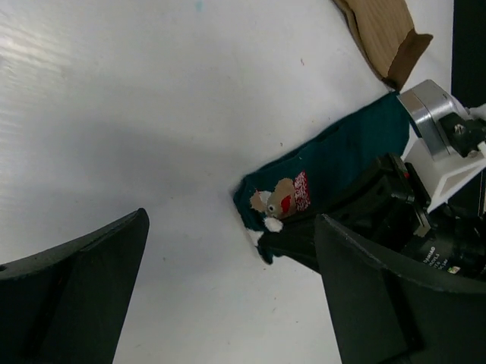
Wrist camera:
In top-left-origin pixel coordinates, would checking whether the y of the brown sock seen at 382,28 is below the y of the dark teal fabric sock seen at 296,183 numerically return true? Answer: yes
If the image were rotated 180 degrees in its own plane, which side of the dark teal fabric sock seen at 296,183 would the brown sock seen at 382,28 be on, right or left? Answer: left
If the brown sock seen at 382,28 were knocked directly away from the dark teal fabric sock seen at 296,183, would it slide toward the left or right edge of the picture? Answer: right
